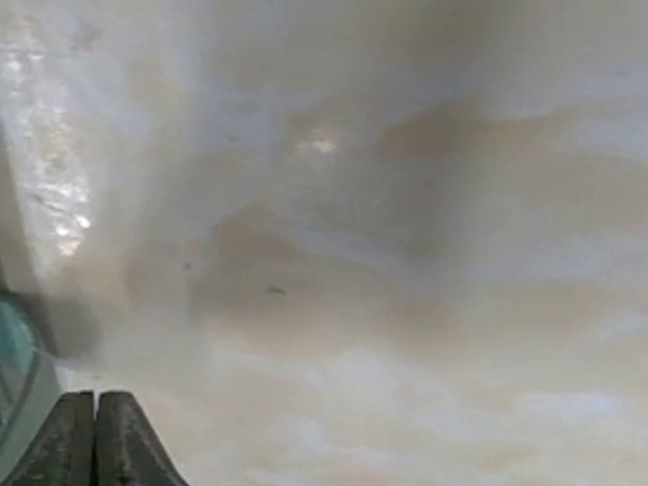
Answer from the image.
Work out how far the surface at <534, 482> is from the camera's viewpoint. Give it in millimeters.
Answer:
approx. 176 mm
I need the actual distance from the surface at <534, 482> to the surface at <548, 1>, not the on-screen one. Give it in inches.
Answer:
approx. 3.8 in
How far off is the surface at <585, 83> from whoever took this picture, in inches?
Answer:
approx. 4.3 in
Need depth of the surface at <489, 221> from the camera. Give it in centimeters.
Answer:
approx. 12.8 cm
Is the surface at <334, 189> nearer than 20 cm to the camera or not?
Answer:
yes
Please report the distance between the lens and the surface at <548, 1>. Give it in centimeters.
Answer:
approx. 10.3 cm
